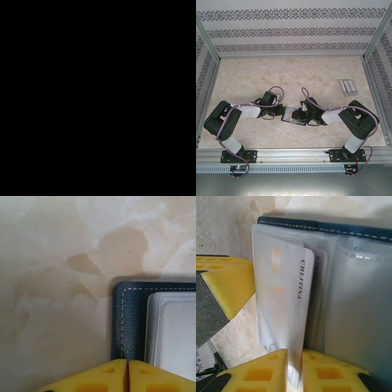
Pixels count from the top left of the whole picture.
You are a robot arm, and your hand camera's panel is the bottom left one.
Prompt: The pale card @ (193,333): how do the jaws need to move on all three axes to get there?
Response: right by 3.2 cm, up by 0.9 cm and forward by 1.4 cm

